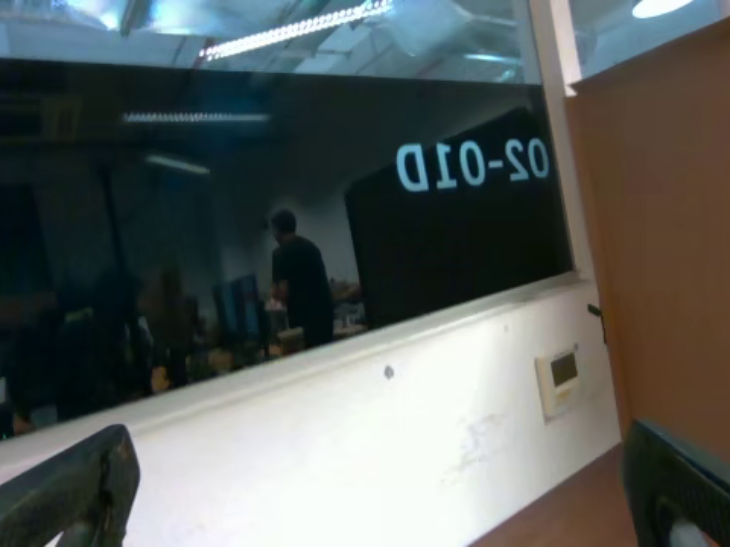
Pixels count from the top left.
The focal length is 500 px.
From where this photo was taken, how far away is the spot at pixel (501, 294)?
897 millimeters
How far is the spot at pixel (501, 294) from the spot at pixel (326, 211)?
372 millimeters
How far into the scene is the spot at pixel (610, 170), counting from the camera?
888 millimeters
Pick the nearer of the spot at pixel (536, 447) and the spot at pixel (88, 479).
the spot at pixel (88, 479)
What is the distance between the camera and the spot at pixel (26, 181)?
543 millimeters
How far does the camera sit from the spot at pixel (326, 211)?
729 millimeters
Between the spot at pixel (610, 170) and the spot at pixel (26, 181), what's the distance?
892 millimeters
